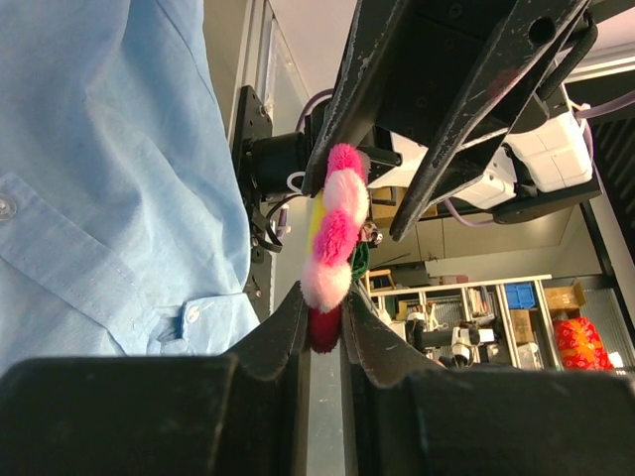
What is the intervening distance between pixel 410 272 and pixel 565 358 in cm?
170.1

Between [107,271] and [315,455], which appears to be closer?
[107,271]

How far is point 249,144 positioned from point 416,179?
0.305m

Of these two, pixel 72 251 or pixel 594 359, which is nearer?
pixel 72 251

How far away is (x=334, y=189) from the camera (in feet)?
0.352

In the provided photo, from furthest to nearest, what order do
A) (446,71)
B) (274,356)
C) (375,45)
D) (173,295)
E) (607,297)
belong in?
(607,297) → (173,295) → (446,71) → (375,45) → (274,356)

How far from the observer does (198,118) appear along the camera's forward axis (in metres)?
0.261

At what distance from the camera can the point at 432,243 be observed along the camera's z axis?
4.306 metres

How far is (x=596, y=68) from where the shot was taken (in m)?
0.643

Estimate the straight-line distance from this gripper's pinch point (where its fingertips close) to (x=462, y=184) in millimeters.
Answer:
76

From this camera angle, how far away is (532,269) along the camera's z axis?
4.142 meters

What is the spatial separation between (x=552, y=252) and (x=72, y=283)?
4759 millimetres

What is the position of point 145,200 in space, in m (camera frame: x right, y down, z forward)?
(-0.095, -0.020, 0.207)

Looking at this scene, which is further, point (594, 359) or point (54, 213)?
point (594, 359)

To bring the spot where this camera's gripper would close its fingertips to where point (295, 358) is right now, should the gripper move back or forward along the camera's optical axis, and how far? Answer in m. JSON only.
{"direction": "back", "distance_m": 0.072}

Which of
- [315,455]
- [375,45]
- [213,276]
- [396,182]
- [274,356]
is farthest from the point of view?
[315,455]

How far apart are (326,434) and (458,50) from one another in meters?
0.540

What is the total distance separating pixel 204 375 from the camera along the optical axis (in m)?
0.033

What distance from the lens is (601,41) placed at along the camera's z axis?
62.4 cm

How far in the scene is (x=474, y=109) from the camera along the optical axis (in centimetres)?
12.6

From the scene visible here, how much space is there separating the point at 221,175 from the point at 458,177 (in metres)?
0.173

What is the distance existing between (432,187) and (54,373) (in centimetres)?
11.5

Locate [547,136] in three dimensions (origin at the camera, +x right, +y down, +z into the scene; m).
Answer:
(0.199, -0.091, 0.341)

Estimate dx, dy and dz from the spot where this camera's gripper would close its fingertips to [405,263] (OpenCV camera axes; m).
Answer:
(0.943, 0.262, 4.283)

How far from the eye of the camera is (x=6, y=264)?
16.0cm

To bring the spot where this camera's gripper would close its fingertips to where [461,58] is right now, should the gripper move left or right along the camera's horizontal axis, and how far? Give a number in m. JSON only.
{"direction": "right", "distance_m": 0.057}

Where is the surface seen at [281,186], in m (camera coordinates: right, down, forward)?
(-0.042, -0.053, 0.399)
